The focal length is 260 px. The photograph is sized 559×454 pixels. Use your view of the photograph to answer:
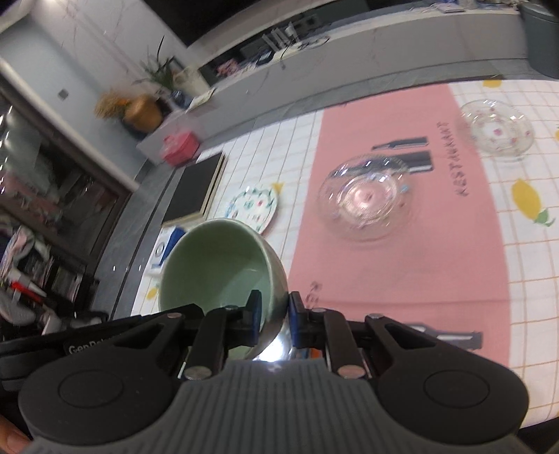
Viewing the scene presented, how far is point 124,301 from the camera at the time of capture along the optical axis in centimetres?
140.6

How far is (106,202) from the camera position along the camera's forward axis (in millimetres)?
2362

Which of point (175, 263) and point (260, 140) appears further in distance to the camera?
point (260, 140)

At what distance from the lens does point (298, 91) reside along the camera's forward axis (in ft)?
4.702

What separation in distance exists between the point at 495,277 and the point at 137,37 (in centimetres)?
230.3

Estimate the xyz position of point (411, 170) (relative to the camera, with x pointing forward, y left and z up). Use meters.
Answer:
(0.348, -0.204, 0.098)

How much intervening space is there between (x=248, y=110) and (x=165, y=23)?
0.905 metres

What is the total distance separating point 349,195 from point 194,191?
1.259ft

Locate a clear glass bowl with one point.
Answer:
(367, 199)

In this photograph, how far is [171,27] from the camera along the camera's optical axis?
1.224 meters

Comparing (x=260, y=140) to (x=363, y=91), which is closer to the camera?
(x=260, y=140)

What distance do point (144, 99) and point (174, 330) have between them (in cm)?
235.1

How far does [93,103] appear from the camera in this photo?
1825 millimetres

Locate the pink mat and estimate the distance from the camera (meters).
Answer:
(437,244), 0.276 meters

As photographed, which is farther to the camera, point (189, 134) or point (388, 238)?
point (189, 134)

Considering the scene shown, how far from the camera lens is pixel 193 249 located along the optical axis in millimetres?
172

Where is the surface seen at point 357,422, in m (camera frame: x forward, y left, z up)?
(0.039, -0.016, -0.036)

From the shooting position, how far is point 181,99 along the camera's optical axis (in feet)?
5.576

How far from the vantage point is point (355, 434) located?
36mm
